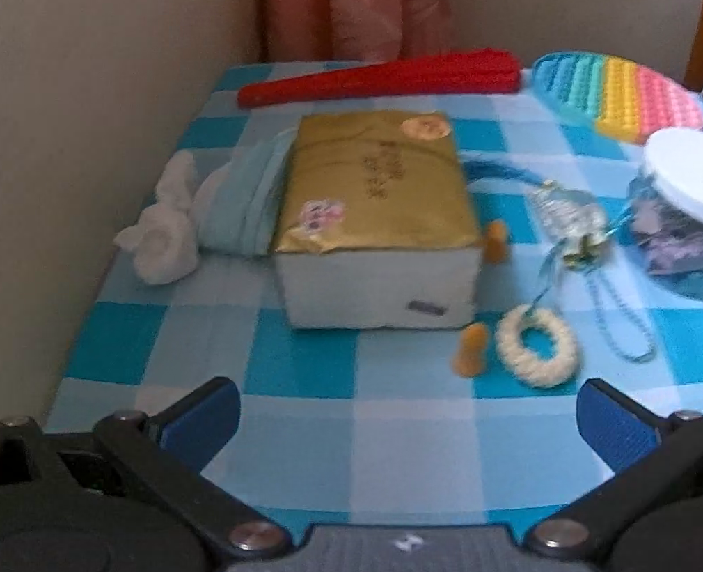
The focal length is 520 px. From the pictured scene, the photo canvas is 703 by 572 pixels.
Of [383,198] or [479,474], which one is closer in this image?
[479,474]

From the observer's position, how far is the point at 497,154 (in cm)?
39.8

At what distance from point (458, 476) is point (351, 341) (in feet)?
0.299

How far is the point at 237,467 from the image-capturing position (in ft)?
0.727

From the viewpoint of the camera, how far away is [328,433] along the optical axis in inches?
9.20

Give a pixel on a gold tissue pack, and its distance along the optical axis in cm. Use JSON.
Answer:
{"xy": [376, 210], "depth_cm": 24.7}

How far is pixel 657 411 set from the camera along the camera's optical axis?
22.5cm

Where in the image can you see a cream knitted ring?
(536, 346)

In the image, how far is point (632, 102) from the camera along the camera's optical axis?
452 mm

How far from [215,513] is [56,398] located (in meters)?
0.233

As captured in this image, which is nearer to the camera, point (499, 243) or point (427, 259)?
point (427, 259)

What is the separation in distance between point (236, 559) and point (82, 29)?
0.999ft

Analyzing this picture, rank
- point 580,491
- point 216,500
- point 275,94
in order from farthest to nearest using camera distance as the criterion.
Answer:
1. point 275,94
2. point 580,491
3. point 216,500

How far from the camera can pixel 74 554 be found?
0.173ft

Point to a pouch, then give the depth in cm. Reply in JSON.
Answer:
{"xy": [582, 224], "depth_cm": 29.4}

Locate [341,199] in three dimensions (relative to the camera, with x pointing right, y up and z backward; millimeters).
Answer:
(-5, 42, -253)

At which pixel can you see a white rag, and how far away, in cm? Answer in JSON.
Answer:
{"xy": [164, 231], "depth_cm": 28.6}

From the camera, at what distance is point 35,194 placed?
0.234 meters

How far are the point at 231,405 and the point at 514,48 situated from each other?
4.061 ft

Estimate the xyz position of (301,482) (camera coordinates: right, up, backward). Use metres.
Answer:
(-0.023, -0.086, -0.216)

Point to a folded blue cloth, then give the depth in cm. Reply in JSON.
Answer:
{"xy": [248, 203], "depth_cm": 31.0}

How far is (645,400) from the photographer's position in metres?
0.230

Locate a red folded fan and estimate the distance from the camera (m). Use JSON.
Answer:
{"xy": [380, 78], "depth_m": 0.470}
